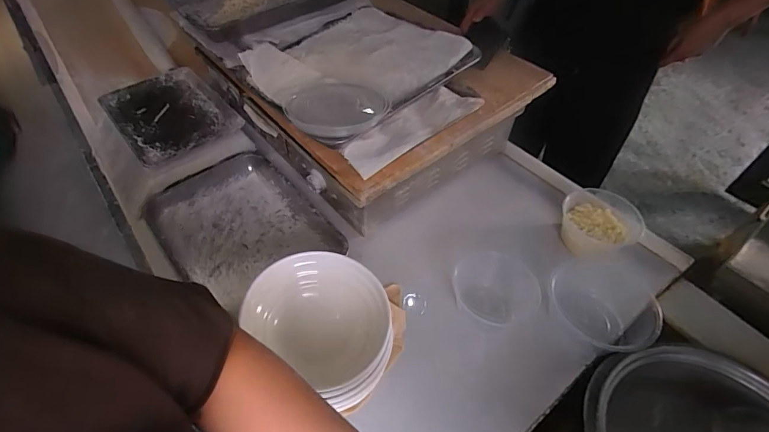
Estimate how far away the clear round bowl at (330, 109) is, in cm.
69.6
